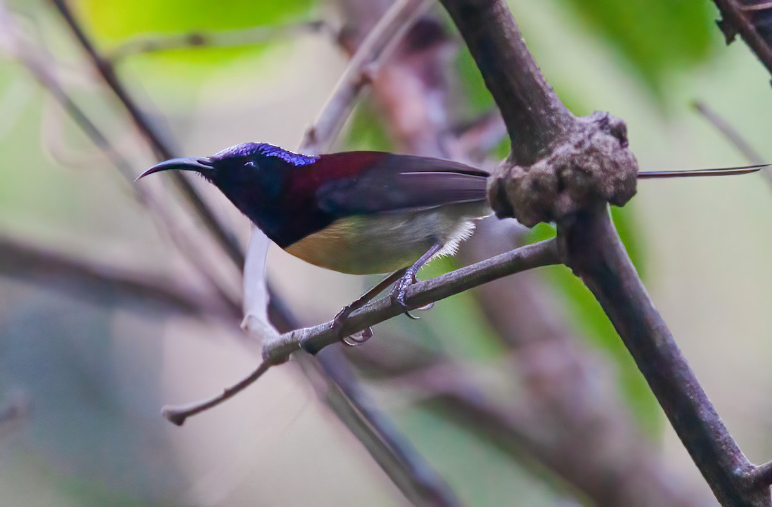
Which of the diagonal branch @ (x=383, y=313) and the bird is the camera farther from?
the bird

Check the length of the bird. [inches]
roughly 6.5 in

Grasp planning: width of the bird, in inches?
roughly 1.8 in

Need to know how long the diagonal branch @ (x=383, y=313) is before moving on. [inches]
roughly 3.6 in

